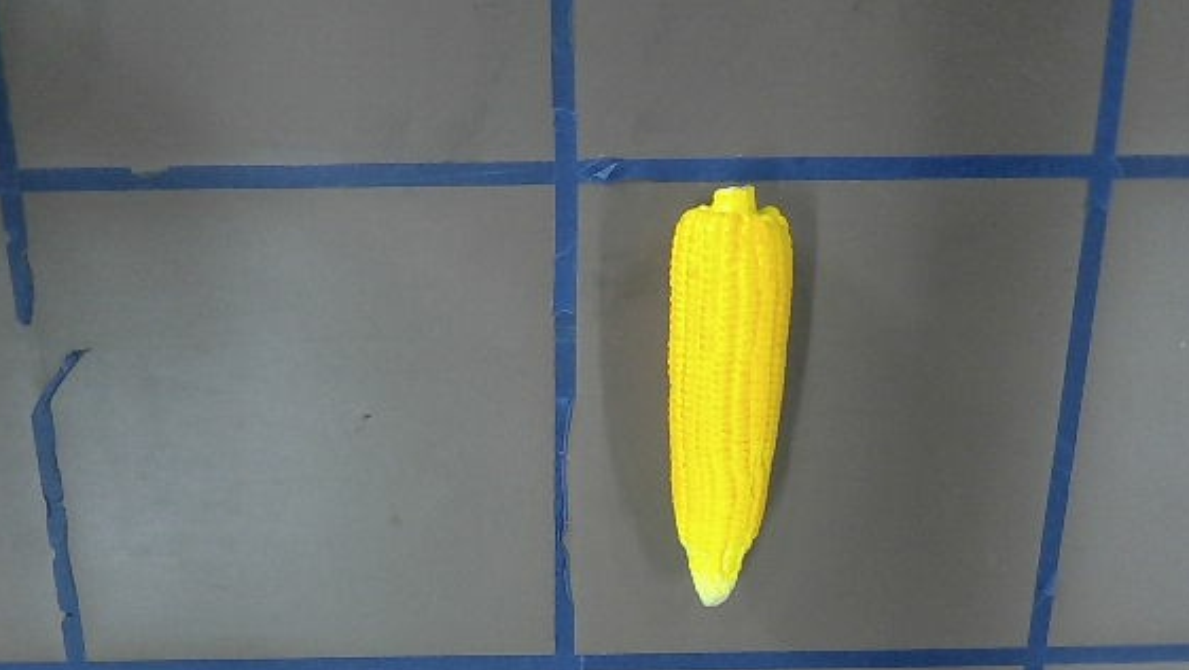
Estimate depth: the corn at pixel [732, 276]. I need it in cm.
39.7 cm

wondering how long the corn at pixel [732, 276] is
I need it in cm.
18.2 cm

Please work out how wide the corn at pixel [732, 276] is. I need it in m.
0.047 m

